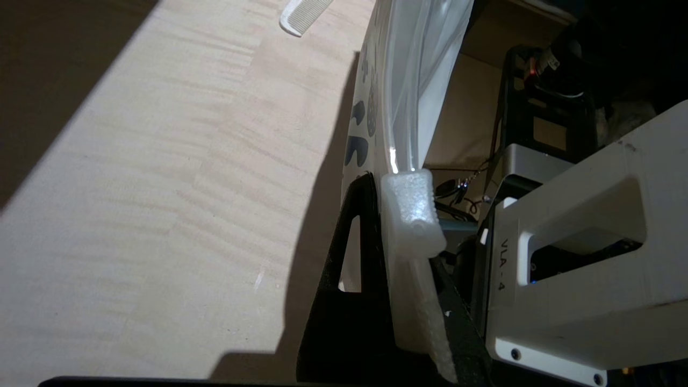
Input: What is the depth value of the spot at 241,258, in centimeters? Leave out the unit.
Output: 20.4
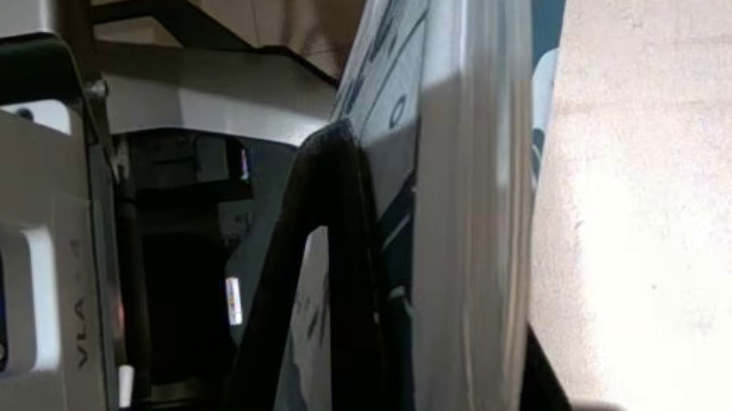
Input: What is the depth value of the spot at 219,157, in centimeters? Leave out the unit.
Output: 84.1
